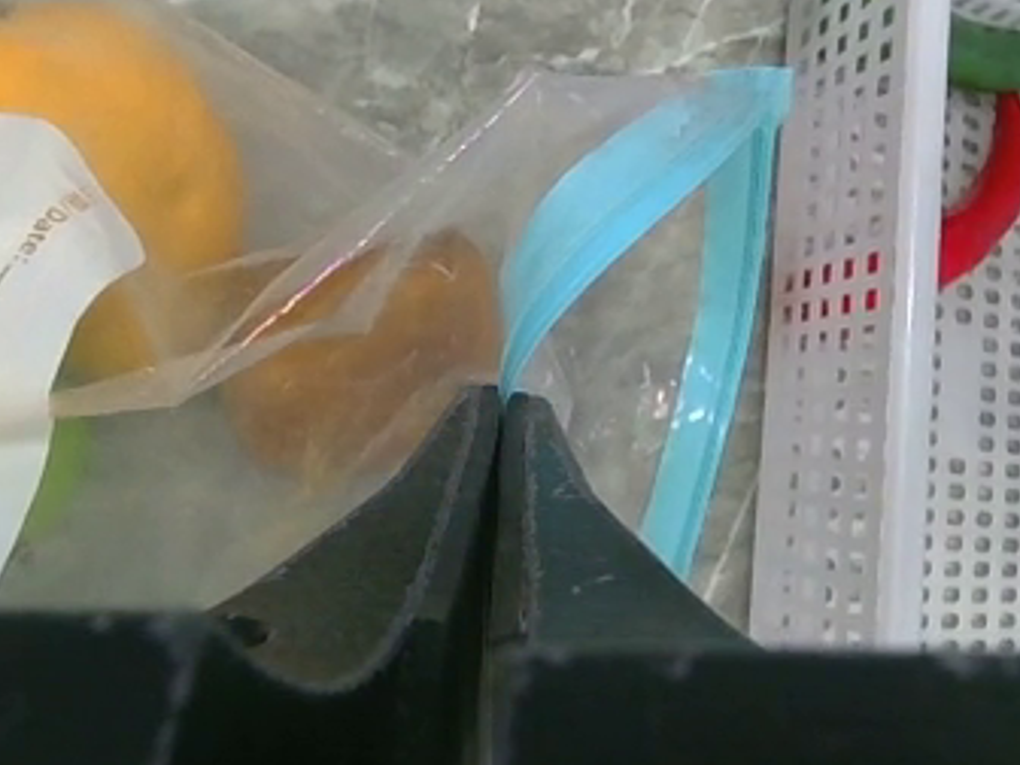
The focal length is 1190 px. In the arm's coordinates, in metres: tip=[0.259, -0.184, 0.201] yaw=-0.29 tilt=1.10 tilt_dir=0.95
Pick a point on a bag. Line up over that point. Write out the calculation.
Bag: pixel (1, 292)
Going straight down, the gripper lands at: (159, 417)
Error right in the image ~ -0.045 m
Error up in the image ~ 0.024 m
Image right, in the arm's axes = (cos(yaw), sin(yaw)) = (cos(-0.29), sin(-0.29)) = (0.958, -0.286)
Image up, in the arm's axes = (-sin(yaw), cos(yaw)) = (0.286, 0.958)
Move = error right * image right + error up * image up = -0.045 * (0.958, -0.286) + 0.024 * (0.286, 0.958) = (-0.036, 0.036) m
New position = tip + move = (0.259, -0.184) + (-0.036, 0.036) = (0.223, -0.148) m
Distance to move = sqrt((-0.036)**2 + 0.036**2) = 0.051 m
Already lined up (within 0.02 m)? 0.051 >= 0.02, so no
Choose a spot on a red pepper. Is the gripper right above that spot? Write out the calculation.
Red pepper: pixel (988, 210)
Going straight down, the gripper lands at: (159, 417)
Error right in the image ~ 0.286 m
Error up in the image ~ 0.079 m
Image right, in the arm's axes = (cos(yaw), sin(yaw)) = (cos(-0.29), sin(-0.29)) = (0.958, -0.286)
Image up, in the arm's axes = (-sin(yaw), cos(yaw)) = (0.286, 0.958)
Move = error right * image right + error up * image up = 0.286 * (0.958, -0.286) + 0.079 * (0.286, 0.958) = (0.297, -0.006) m
New position = tip + move = (0.259, -0.184) + (0.297, -0.006) = (0.556, -0.190) m
Distance to move = sqrt(0.297**2 + (-0.006)**2) = 0.297 m
Lined up (within 0.02 m)? 0.297 >= 0.02, so no
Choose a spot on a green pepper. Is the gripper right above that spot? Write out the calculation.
Green pepper: pixel (994, 59)
Going straight down, the gripper lands at: (159, 417)
Error right in the image ~ 0.283 m
Error up in the image ~ 0.135 m
Image right, in the arm's axes = (cos(yaw), sin(yaw)) = (cos(-0.29), sin(-0.29)) = (0.958, -0.286)
Image up, in the arm's axes = (-sin(yaw), cos(yaw)) = (0.286, 0.958)
Move = error right * image right + error up * image up = 0.283 * (0.958, -0.286) + 0.135 * (0.286, 0.958) = (0.310, 0.048) m
New position = tip + move = (0.259, -0.184) + (0.310, 0.048) = (0.569, -0.136) m
Distance to move = sqrt(0.310**2 + 0.048**2) = 0.314 m
Lined up (within 0.02 m)? 0.314 >= 0.02, so no
